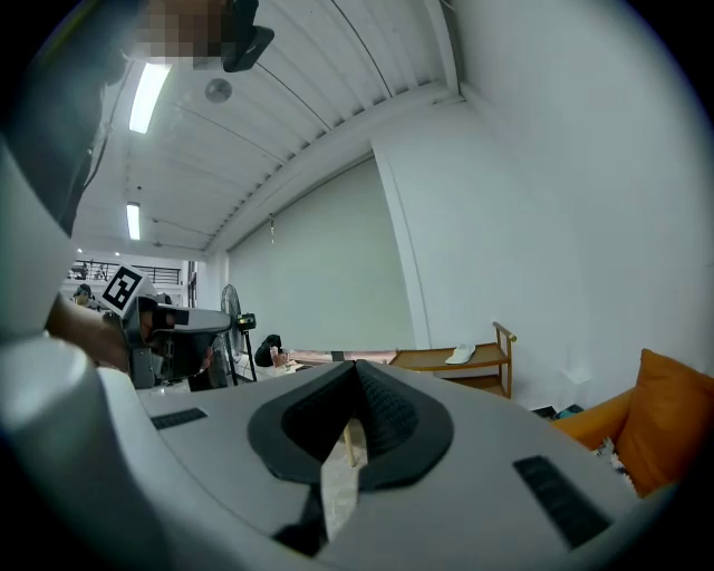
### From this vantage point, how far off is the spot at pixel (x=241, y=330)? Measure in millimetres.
~1320mm

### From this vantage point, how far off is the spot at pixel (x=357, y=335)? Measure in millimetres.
~1468mm

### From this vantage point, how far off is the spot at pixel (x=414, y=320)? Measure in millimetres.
~1117mm

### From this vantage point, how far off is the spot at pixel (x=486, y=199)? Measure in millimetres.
~899mm

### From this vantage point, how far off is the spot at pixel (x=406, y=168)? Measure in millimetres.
~1163mm

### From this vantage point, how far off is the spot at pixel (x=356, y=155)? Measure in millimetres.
~1538mm

